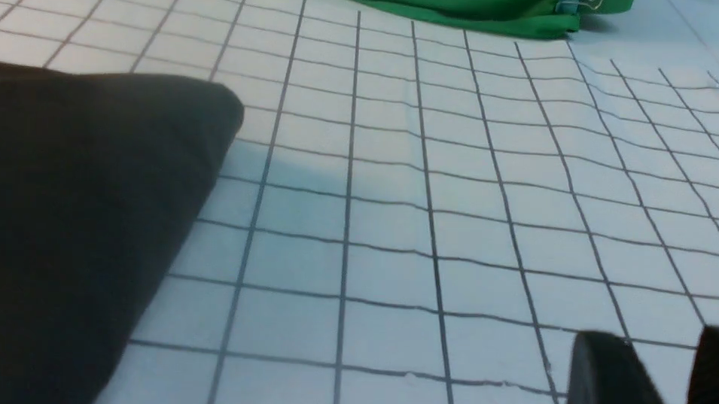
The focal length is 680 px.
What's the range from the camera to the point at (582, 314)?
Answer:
Roughly 34.1 cm.
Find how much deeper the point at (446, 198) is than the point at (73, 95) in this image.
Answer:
Looks like 8.9 cm.
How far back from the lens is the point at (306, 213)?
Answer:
I'd say 36.7 cm.
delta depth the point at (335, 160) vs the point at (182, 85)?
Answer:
It's 7.4 cm farther away.
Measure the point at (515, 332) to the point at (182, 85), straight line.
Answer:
Around 19.9 cm.
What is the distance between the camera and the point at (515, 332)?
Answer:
Its depth is about 32.2 cm.
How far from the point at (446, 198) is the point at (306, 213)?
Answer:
It comes to 8.7 cm.
